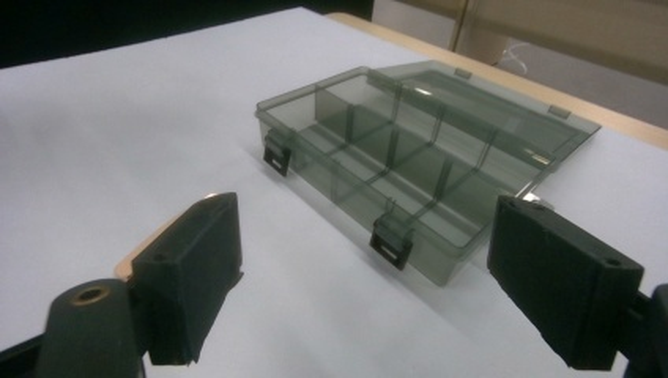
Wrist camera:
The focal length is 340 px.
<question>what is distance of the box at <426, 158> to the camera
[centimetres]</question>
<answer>25.2 cm.</answer>
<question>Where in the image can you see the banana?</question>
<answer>No banana in view.</answer>
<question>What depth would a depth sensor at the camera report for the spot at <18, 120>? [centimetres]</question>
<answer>32.3 cm.</answer>
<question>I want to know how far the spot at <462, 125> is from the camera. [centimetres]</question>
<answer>29.2 cm.</answer>
